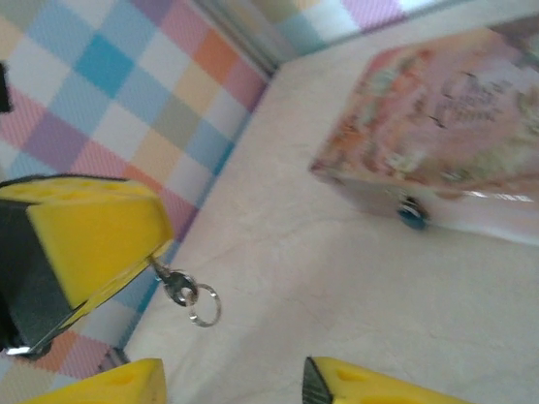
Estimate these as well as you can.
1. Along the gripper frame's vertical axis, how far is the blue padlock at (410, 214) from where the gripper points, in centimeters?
Shift 7.3 centimetres down.
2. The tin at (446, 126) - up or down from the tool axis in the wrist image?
In the picture, up.
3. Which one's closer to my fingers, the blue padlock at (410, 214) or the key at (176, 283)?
Nearer: the key
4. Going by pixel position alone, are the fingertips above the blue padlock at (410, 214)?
No.
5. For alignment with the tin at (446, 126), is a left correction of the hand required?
No
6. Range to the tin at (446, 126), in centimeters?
Close to 33.5 centimetres.
